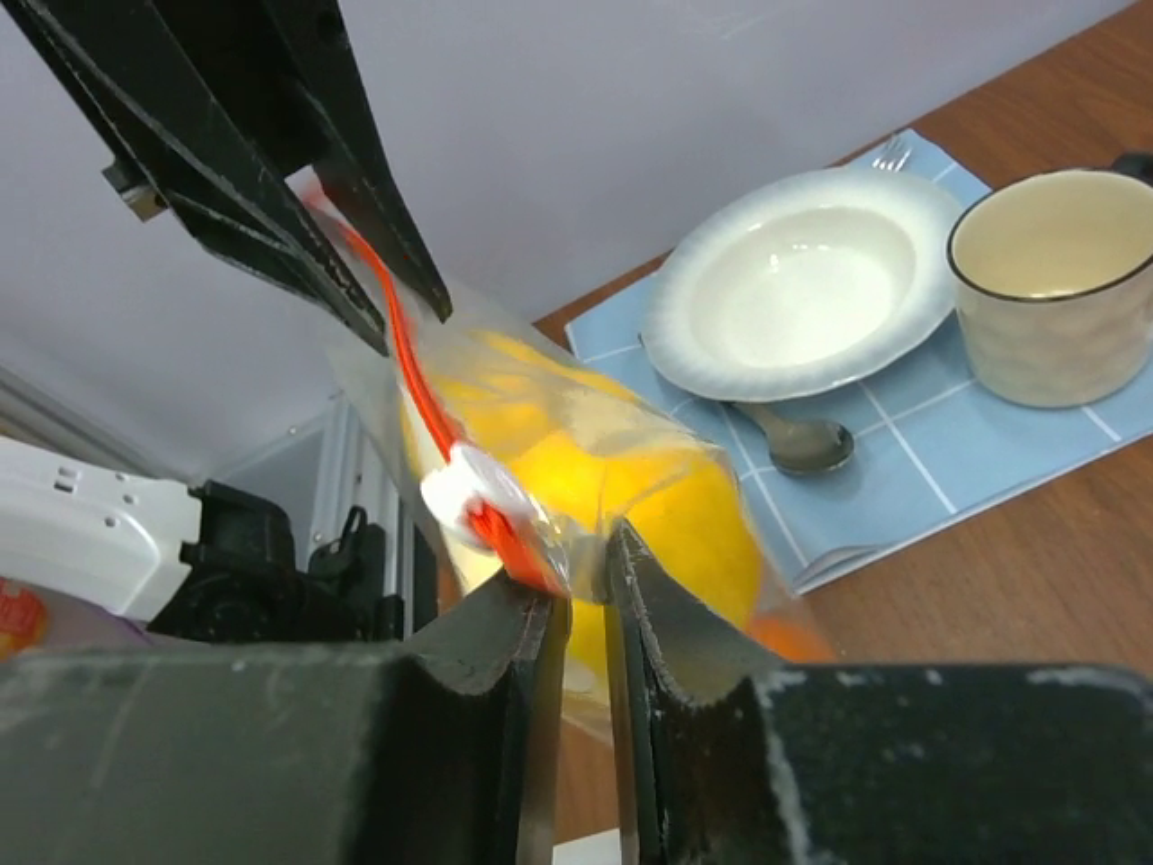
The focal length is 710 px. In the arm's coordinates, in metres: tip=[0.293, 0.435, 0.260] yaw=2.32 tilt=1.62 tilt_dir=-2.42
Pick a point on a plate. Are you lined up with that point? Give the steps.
Plate: pixel (815, 280)
Going straight down, the gripper lands at: (829, 815)
Error right in the picture ≈ 0.068 m
Error up in the picture ≈ 0.317 m
Picture right, in the arm's axes = (cos(yaw), sin(yaw)) = (cos(2.32), sin(2.32)) = (-0.681, 0.732)
Picture up, in the arm's axes = (-sin(yaw), cos(yaw)) = (-0.732, -0.681)
Move = error right * picture right + error up * picture up = 0.068 * (-0.681, 0.732) + 0.317 * (-0.732, -0.681) = (-0.278, -0.166) m
New position = tip + move = (0.293, 0.435) + (-0.278, -0.166) = (0.015, 0.269) m
Distance to move = sqrt((-0.278)^2 + (-0.166)^2) = 0.324 m
Lined up (within 0.02 m)? 0.324 >= 0.02, so no
